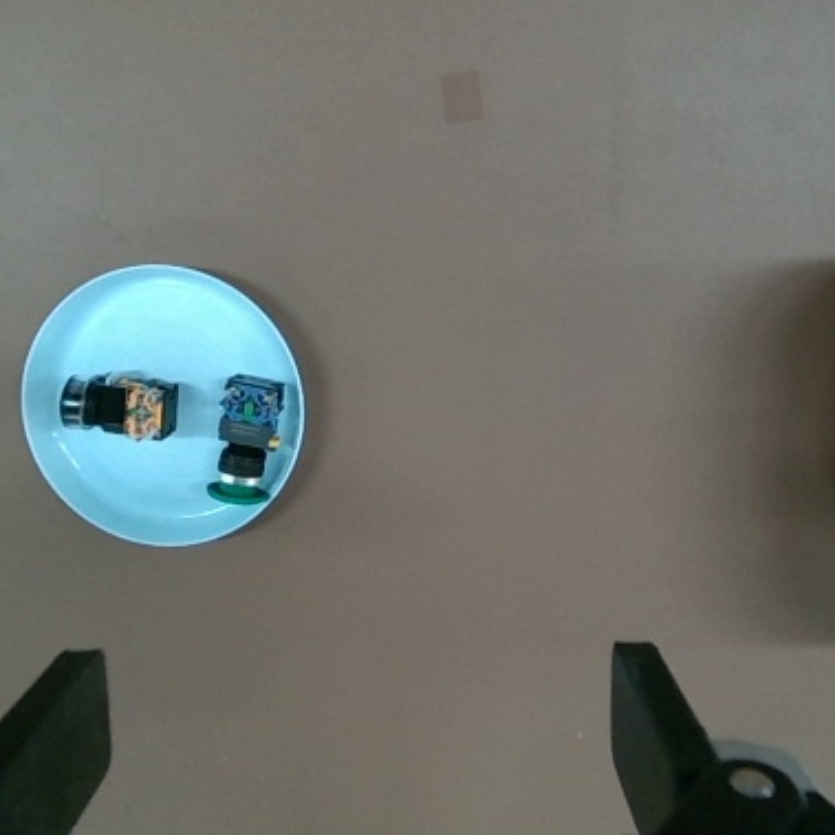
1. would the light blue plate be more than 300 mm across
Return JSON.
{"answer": false}
